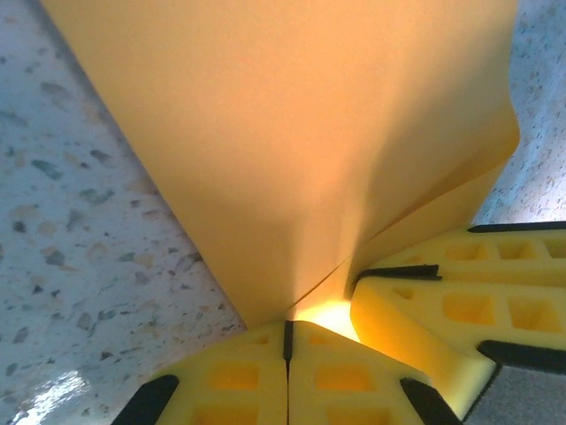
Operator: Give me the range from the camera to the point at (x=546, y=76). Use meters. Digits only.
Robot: 0.11
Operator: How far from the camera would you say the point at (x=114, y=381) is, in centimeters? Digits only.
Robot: 7
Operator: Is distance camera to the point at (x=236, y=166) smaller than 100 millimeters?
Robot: Yes.
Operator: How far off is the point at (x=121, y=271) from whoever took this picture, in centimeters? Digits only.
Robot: 6
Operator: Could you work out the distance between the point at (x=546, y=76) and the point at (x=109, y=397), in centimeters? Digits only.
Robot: 15
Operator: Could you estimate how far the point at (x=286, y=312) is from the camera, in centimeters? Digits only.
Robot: 9
